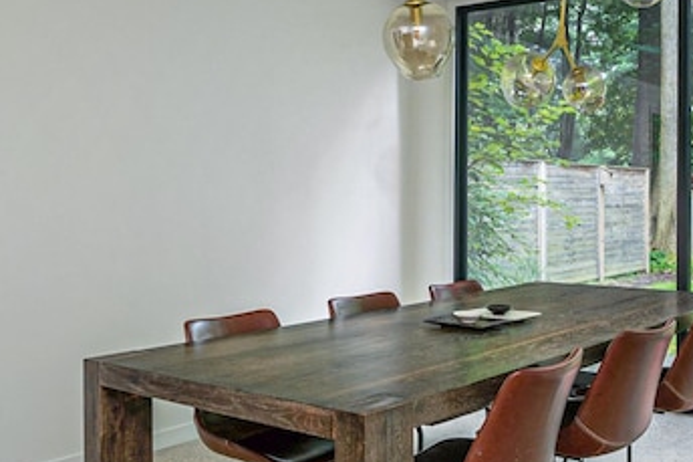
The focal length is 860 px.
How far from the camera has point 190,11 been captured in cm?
440

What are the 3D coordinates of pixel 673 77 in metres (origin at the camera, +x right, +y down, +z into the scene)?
(1.86, -0.87, 4.72)

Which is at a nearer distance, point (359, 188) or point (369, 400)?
point (369, 400)

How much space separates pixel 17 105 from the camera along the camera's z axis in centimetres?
372

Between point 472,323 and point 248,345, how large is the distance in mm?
780

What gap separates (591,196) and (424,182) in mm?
1150

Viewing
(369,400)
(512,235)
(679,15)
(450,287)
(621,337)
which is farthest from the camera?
(512,235)

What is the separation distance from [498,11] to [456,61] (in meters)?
0.42

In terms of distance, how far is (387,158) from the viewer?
5.62 metres

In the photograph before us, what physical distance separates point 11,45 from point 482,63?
9.88 feet

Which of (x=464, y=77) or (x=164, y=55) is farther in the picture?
(x=464, y=77)

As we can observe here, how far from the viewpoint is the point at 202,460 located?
4.10m

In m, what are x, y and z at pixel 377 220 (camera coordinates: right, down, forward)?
(0.21, -0.06, 5.54)

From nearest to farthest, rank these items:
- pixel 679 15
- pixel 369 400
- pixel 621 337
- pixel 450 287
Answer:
pixel 369 400 < pixel 621 337 < pixel 450 287 < pixel 679 15

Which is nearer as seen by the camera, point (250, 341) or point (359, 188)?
point (250, 341)

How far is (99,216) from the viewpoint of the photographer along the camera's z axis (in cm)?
403

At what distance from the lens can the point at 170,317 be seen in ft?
14.2

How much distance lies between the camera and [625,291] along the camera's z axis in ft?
12.9

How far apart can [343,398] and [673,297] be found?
2.31 metres

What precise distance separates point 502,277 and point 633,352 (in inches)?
123

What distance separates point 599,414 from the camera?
99.5 inches

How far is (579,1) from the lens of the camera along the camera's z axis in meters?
5.16

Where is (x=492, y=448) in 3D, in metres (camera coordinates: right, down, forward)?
(0.36, 0.54, 2.09)
